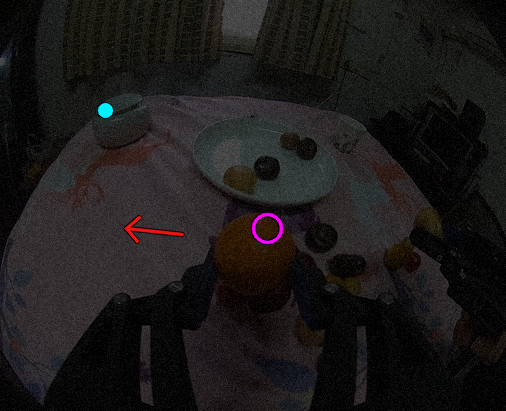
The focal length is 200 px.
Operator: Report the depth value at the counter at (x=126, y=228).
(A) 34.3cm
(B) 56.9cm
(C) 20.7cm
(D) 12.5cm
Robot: C
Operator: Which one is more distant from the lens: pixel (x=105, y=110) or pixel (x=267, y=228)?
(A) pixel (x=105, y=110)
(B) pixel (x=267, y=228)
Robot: A
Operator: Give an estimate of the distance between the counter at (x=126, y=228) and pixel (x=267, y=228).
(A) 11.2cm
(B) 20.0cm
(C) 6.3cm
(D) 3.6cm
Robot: B
